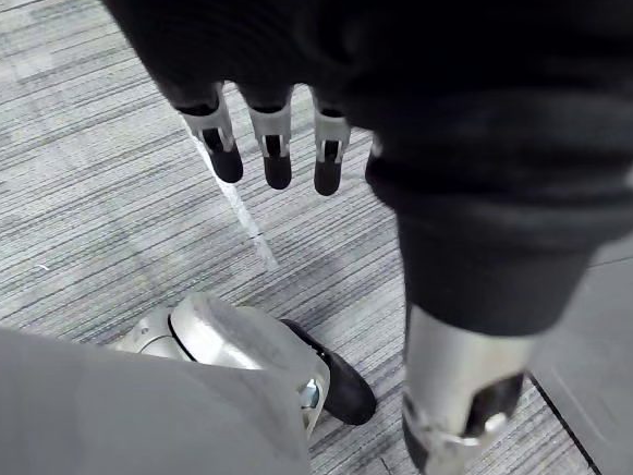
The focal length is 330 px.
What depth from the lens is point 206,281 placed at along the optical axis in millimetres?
478

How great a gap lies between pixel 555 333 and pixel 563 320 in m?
0.03

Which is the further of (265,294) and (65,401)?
(265,294)

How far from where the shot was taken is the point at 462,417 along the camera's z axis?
10.0 cm

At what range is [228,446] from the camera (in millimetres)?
97

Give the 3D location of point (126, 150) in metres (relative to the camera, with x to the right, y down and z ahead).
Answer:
(-0.300, -0.136, 0.526)

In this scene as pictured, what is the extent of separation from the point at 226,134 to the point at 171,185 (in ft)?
1.36

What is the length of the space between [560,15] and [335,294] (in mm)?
472

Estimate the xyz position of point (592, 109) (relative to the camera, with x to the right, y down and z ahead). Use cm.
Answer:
(3.4, -1.6, 4.2)

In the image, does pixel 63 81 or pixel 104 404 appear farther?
pixel 63 81

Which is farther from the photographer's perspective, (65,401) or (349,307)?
(349,307)

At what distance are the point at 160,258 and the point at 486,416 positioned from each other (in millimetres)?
472

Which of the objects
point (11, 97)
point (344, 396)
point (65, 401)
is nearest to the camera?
point (65, 401)

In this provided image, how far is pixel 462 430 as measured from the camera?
10.2 centimetres

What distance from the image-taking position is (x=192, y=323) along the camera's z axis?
0.18 m

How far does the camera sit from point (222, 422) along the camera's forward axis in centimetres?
10.2

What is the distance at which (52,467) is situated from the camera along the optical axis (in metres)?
0.06

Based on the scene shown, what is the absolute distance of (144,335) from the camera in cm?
18.0

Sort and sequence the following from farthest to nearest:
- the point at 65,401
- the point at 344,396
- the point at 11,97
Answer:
the point at 11,97 > the point at 344,396 > the point at 65,401

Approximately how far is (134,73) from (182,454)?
2.141 feet

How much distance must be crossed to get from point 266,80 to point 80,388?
7.7cm

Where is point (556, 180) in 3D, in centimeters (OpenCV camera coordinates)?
(3.3, -0.8, 4.6)

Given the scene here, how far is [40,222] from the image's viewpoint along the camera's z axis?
0.48m
